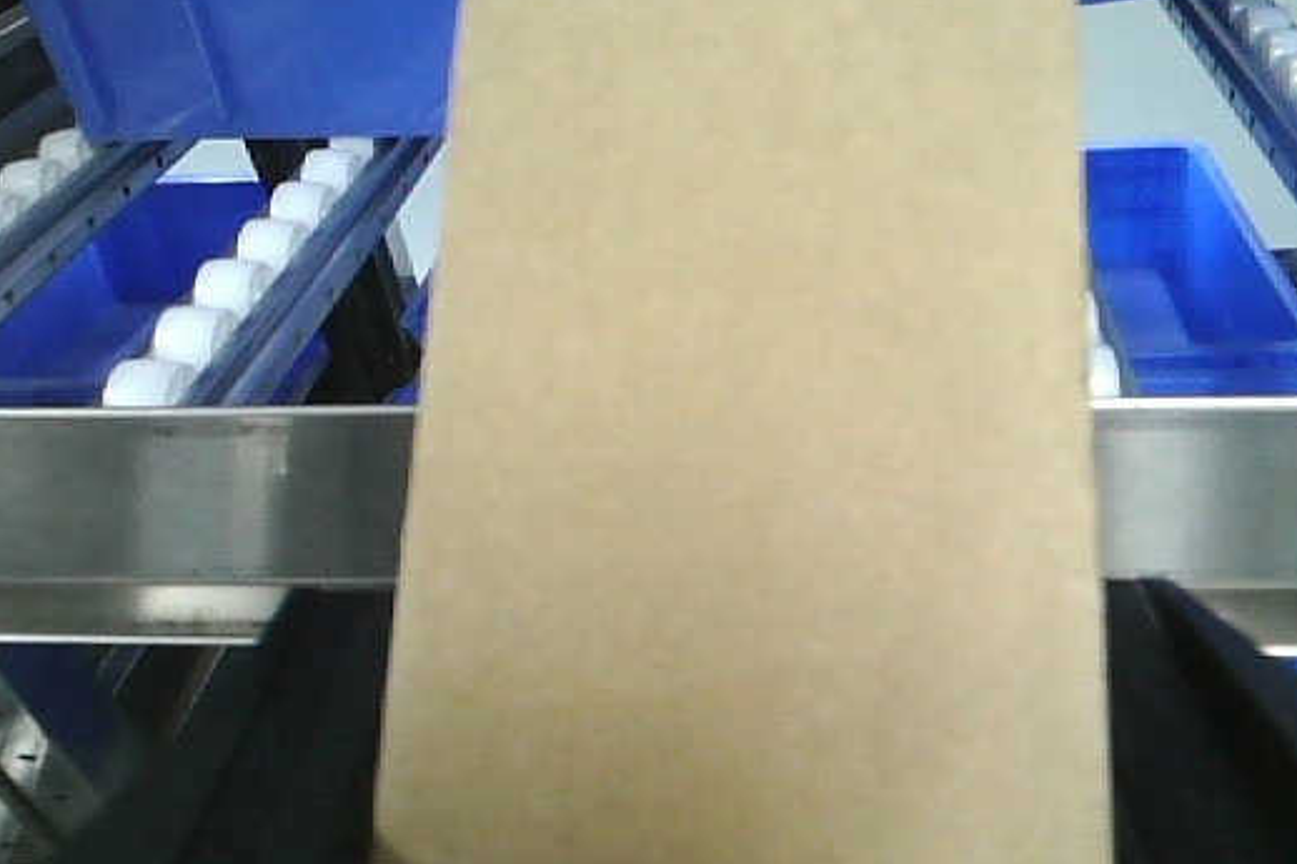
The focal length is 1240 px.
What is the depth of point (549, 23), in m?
0.096
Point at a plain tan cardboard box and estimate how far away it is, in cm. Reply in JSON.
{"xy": [754, 394], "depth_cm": 8.7}
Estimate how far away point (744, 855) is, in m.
0.079
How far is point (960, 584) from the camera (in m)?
0.083
